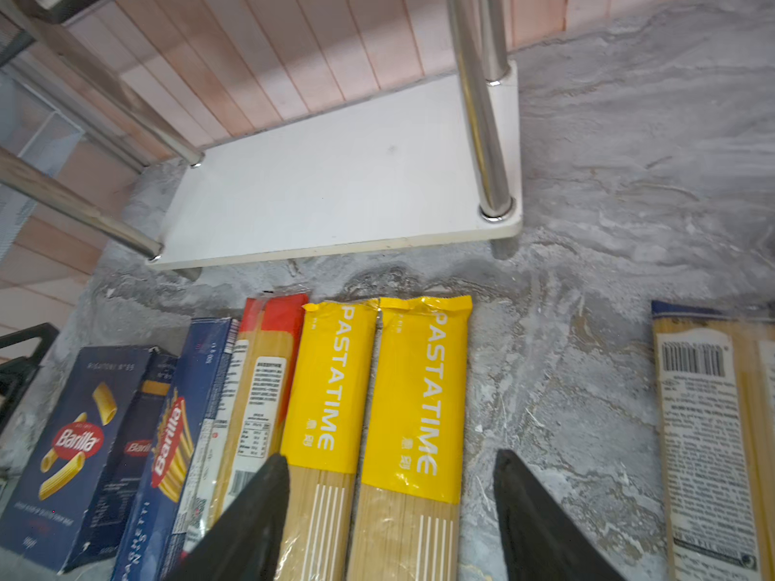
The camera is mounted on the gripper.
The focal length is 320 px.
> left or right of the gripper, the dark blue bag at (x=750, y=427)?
Right, that's it.
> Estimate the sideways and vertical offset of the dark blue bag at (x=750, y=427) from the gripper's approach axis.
Go 22.4 cm right and 7.5 cm down.
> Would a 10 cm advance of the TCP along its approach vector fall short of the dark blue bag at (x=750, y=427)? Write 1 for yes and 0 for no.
0
